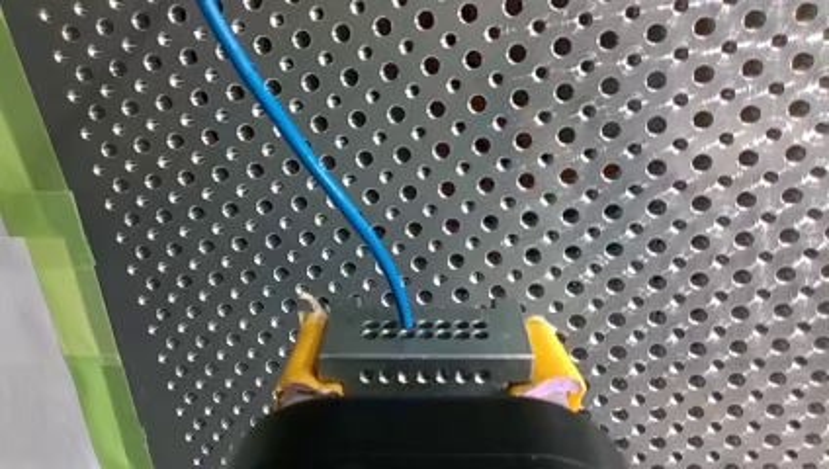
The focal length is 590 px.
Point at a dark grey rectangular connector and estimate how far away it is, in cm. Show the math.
Location: (464, 354)
Edge pixels: (323, 347), (530, 347)
Size in the image = 530 - 323 = 207 px
Actual size ≈ 4.1 cm
Depth = focal length · actual size / size in the image = 590 · 4.1 / 207 = 11.7 cm
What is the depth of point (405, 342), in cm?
11.8
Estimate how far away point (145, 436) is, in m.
0.397
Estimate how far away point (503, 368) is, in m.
0.115
